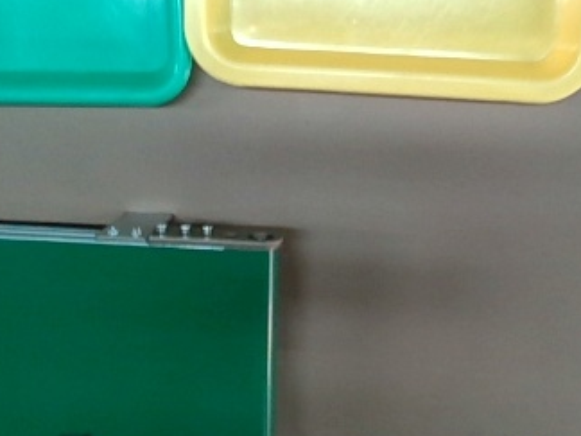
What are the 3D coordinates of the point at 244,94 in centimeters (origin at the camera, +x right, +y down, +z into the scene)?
(-3.1, -8.5, 47.9)

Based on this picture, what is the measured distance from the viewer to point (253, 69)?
44.8cm

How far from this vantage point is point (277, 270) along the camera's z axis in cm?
44.2

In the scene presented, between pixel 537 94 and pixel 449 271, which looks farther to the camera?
pixel 449 271

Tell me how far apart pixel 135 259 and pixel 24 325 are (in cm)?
8.8

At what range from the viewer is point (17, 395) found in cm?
47.4

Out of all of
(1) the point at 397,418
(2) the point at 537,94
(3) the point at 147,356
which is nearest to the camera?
(2) the point at 537,94

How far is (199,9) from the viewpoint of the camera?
0.44 m

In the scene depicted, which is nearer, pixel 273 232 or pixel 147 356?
pixel 147 356

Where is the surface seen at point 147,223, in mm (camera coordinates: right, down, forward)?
(-95, 3, 475)

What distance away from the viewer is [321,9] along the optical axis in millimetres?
458

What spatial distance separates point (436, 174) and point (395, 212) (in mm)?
39

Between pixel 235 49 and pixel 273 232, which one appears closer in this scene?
pixel 235 49

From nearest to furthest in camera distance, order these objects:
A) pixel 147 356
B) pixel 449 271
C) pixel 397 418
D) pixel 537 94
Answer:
pixel 537 94 → pixel 147 356 → pixel 449 271 → pixel 397 418

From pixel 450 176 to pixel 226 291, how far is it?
0.564 feet

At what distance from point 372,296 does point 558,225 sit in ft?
0.47

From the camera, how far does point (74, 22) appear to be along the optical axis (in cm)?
47.9

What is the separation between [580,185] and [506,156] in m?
0.06

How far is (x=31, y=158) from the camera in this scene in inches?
19.97

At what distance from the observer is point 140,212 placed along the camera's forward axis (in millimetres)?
506

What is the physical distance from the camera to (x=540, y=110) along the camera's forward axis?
458mm

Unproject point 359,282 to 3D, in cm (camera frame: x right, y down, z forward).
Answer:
(5.1, 4.7, 50.3)

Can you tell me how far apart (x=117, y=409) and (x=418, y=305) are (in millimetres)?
219
